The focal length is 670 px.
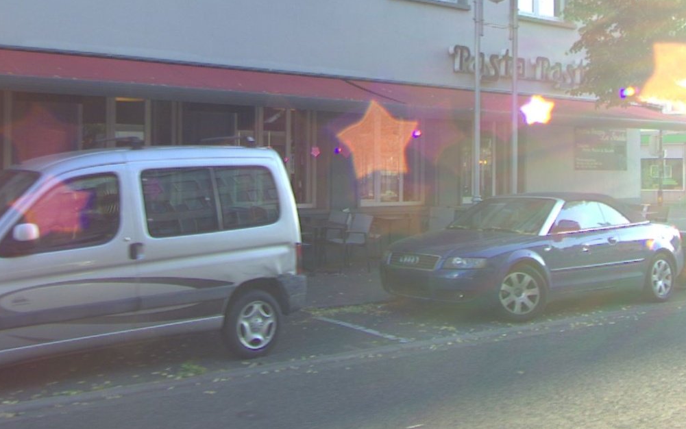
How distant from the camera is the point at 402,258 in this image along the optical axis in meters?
7.84

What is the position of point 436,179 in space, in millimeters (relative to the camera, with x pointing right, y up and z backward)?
(1768, 667, -13392)

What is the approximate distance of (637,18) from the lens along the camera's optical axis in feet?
39.3

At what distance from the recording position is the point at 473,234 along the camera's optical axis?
780cm

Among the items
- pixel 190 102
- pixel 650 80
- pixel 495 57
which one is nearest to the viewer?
pixel 190 102

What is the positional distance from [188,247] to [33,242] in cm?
125

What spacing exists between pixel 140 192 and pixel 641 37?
39.2ft

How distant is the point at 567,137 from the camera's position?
626 inches

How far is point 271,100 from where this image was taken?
8.79m

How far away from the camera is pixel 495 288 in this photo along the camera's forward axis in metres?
7.71

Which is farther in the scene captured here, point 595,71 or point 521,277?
point 595,71

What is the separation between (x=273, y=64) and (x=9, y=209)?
22.3 ft

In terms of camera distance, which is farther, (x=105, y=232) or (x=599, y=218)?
(x=599, y=218)

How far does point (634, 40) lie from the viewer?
490 inches

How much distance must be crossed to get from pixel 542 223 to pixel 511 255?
2.38 feet

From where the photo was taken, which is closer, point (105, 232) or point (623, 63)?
point (105, 232)

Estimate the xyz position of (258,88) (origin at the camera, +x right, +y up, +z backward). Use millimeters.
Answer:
(-1110, 1574, -8633)

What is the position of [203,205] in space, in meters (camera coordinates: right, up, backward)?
(-1.16, 0.07, -5.53)

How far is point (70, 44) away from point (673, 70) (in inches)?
431

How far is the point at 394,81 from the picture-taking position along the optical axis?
39.3 ft

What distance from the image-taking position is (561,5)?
510 inches

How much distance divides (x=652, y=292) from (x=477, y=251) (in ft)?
10.00

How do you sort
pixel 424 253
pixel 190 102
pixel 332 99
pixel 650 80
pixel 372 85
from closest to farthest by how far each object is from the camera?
1. pixel 424 253
2. pixel 332 99
3. pixel 190 102
4. pixel 372 85
5. pixel 650 80
